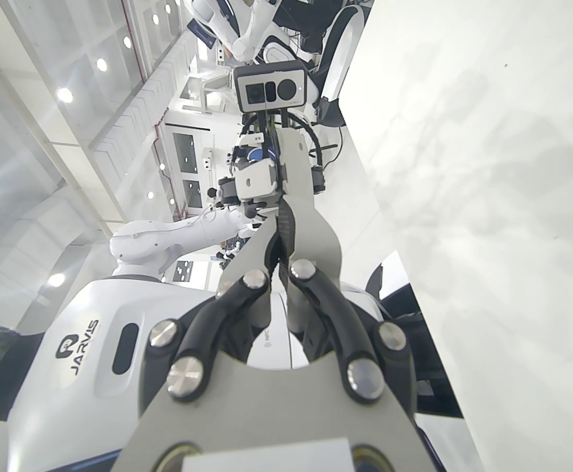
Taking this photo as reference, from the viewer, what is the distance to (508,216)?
0.593 ft

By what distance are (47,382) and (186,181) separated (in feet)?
19.963

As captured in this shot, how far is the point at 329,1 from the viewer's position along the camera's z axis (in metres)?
1.609

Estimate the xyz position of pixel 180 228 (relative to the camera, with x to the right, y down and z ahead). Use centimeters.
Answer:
(-27.2, -2.3, 60.5)

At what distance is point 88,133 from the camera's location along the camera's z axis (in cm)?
378.0

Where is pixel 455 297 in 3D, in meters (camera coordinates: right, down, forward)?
(0.156, 0.055, 0.222)

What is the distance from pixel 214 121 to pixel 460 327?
232.11 inches

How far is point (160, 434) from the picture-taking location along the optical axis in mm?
54

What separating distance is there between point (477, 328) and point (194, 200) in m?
6.462

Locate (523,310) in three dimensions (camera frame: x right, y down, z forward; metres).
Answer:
(0.168, 0.051, 0.171)

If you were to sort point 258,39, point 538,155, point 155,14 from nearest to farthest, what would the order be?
point 538,155, point 258,39, point 155,14

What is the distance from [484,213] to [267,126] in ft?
0.675

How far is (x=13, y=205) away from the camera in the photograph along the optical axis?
10.638 ft

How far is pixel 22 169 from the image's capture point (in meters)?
3.192

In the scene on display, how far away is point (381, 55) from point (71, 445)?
700 millimetres

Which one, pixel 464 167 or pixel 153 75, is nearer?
pixel 464 167

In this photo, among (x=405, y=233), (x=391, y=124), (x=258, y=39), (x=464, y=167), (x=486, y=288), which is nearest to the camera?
(x=486, y=288)

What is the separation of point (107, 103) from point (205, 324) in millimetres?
5614

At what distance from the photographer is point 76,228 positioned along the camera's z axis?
4.121m

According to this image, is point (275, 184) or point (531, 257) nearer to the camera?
point (275, 184)

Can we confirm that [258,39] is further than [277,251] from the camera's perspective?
Yes

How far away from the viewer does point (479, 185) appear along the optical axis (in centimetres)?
20.2

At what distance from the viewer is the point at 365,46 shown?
40.2cm
